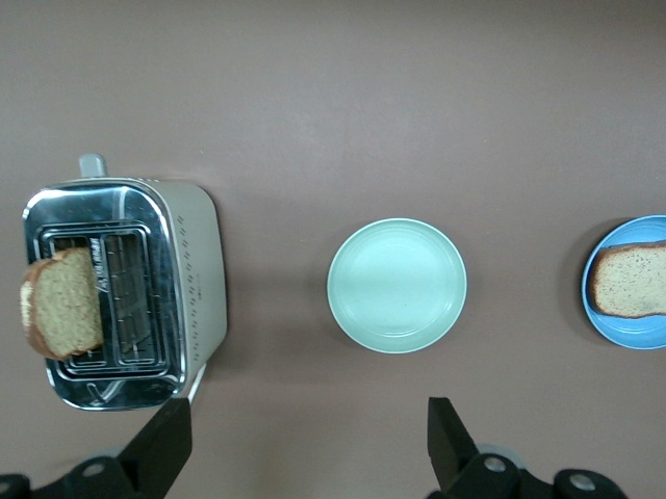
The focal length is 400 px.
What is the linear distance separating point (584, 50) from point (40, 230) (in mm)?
699

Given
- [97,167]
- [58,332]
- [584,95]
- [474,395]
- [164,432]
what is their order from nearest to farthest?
[164,432] → [58,332] → [97,167] → [584,95] → [474,395]

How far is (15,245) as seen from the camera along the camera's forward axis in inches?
23.46

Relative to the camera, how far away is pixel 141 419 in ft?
2.090

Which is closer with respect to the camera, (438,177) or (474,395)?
(438,177)

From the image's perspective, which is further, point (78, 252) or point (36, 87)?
point (36, 87)

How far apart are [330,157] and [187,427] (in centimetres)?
46.8

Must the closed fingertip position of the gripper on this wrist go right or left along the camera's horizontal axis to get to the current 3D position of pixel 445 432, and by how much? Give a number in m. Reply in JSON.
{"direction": "right", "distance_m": 0.044}

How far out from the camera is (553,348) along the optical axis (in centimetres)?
61.2

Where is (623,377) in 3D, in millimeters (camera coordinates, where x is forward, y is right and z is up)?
(618, 445, -192)

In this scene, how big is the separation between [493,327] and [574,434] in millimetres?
225

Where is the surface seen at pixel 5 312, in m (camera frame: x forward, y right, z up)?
(0.614, -0.508, -0.090)

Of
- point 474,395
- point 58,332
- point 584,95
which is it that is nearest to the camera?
point 58,332

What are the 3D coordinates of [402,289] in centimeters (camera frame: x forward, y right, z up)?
(59.4, 9.7, -5.2)

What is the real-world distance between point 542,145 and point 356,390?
1.484 ft

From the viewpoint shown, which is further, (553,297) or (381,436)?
(381,436)

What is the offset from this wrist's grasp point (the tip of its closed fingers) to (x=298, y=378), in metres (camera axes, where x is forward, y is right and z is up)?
(0.459, -0.049, -0.131)

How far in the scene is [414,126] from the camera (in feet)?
1.840

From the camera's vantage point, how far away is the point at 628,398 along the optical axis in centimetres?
62.3

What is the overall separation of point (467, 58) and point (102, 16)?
499 millimetres

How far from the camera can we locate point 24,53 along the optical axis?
0.549 meters

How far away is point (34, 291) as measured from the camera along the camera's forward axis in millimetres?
371

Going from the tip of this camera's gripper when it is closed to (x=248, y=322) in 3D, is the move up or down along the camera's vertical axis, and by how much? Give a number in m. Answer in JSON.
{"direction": "down", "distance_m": 0.042}

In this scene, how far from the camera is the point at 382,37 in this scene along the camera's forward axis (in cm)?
54.3

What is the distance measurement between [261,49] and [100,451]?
2.196ft

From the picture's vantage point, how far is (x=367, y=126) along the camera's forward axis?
56.1 cm

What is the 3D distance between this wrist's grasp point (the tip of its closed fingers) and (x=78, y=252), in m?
0.365
